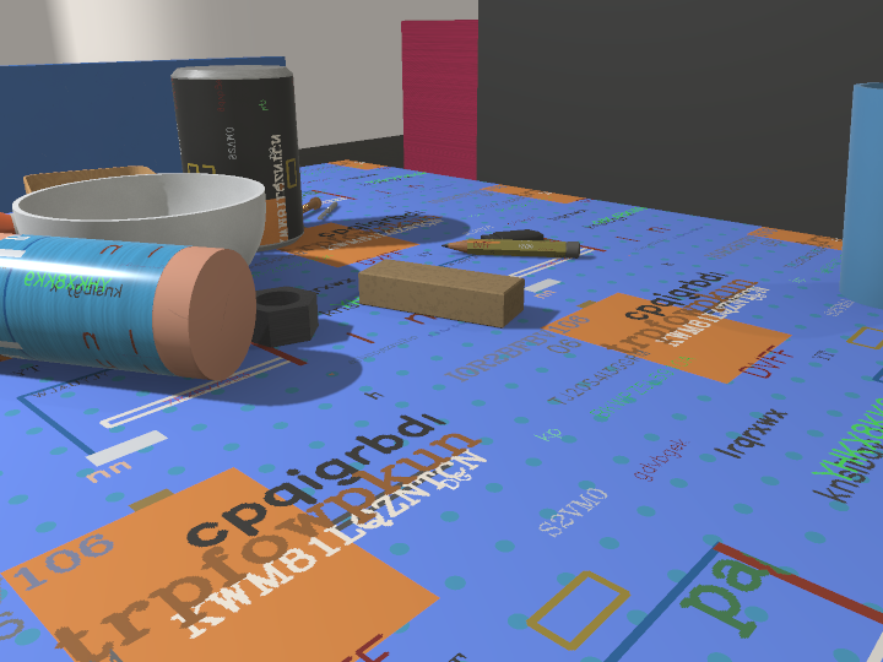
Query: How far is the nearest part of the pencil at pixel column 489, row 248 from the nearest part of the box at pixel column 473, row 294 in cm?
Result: 7.8
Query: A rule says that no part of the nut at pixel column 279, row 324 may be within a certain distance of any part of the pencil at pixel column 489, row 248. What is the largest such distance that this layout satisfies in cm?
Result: 13.8
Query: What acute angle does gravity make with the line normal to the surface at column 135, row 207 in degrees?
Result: 78
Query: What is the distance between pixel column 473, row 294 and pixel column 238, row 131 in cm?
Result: 19.4
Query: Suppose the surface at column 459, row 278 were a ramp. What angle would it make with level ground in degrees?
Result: 0
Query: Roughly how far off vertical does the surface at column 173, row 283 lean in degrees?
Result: 44
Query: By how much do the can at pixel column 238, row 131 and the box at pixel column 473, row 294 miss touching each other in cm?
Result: 11.0
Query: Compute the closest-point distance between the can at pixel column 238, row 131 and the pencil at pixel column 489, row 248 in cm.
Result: 9.8
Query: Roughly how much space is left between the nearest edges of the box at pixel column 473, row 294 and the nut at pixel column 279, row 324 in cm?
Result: 3.4
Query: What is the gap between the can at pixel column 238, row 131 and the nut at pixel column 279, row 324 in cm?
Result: 12.5
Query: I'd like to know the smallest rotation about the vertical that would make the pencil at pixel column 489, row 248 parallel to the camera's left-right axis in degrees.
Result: 8
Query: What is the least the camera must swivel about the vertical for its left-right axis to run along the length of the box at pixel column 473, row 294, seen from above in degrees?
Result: 26
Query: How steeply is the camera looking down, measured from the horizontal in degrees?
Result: 21
